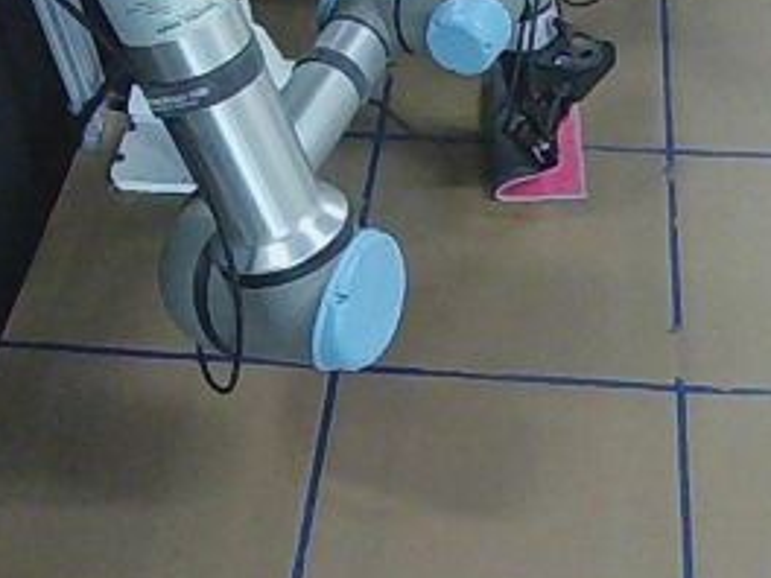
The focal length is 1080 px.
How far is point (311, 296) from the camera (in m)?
0.84
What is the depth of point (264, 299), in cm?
84.2
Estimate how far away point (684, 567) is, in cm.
110.9
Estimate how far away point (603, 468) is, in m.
1.18
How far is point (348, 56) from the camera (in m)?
1.09
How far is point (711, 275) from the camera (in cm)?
133.7
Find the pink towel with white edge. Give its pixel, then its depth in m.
(568, 179), 1.411 m
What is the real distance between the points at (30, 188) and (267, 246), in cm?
88.3
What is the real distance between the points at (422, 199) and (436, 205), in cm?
2.2
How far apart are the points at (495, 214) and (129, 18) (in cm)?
74.2
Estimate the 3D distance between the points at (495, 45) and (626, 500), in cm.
48.8
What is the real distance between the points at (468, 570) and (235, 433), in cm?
30.8
